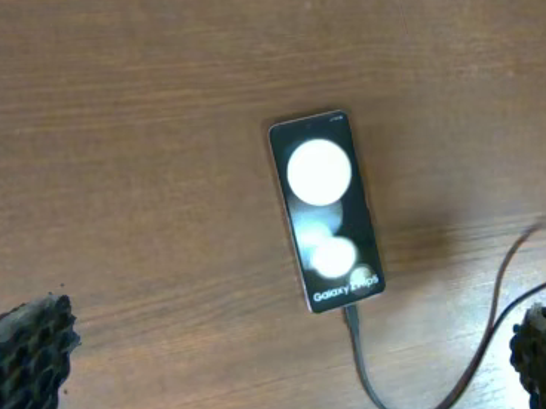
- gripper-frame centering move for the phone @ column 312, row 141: right by 1 cm, down by 9 cm
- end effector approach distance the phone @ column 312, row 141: 30 cm
